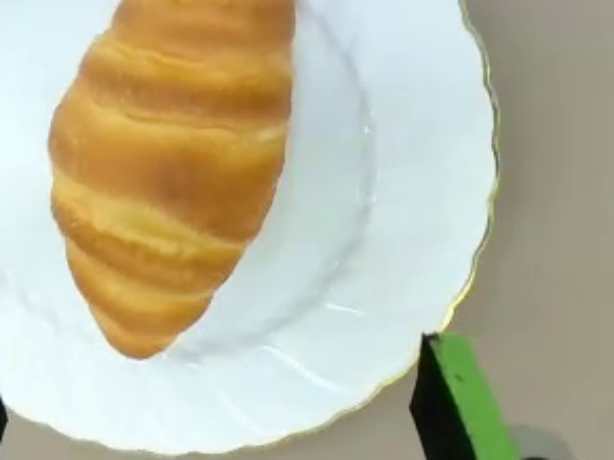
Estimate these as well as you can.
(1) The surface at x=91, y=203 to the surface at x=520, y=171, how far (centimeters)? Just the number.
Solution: 14.0
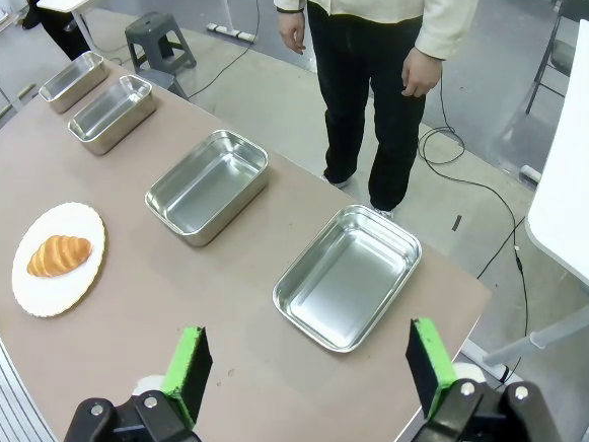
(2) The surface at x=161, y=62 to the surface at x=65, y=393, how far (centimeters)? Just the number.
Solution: 212.6
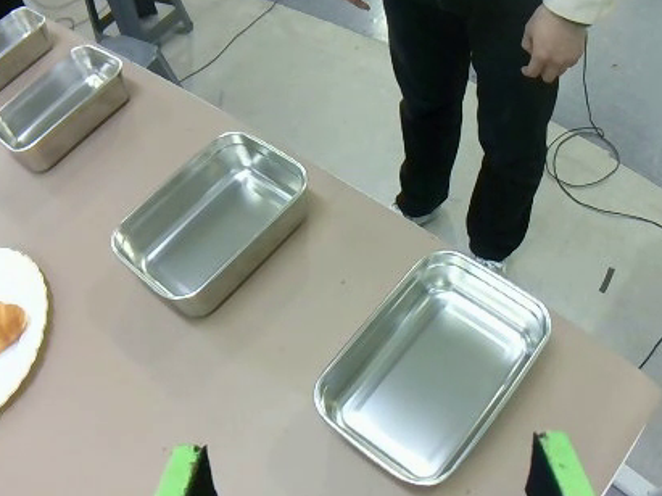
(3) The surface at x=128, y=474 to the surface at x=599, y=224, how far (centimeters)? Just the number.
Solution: 150.8
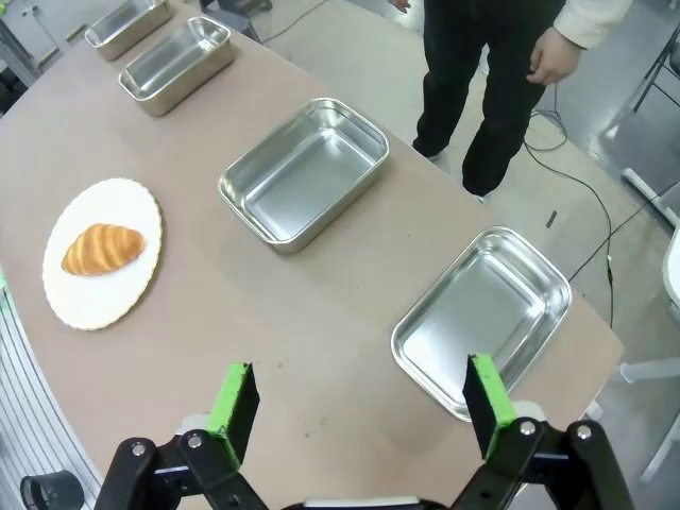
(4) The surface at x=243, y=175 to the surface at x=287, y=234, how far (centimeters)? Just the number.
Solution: 9.1
